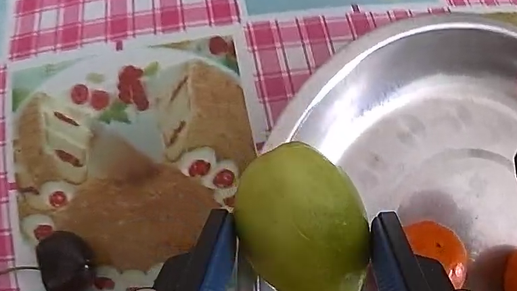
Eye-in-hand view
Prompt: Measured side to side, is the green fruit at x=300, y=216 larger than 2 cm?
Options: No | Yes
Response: Yes

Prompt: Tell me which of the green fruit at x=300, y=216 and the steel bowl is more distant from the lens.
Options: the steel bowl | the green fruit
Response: the steel bowl

